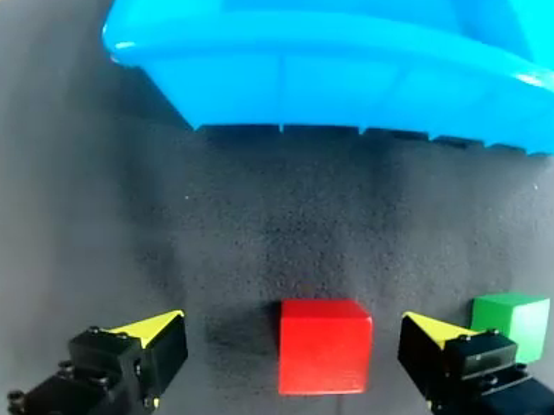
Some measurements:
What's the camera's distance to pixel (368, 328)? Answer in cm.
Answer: 8.9 cm
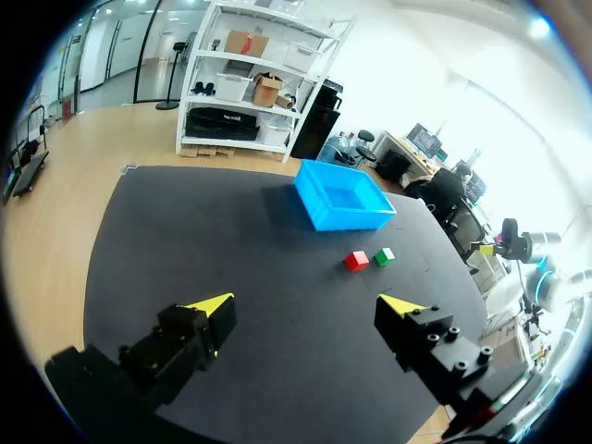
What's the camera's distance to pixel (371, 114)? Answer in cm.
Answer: 219.9 cm
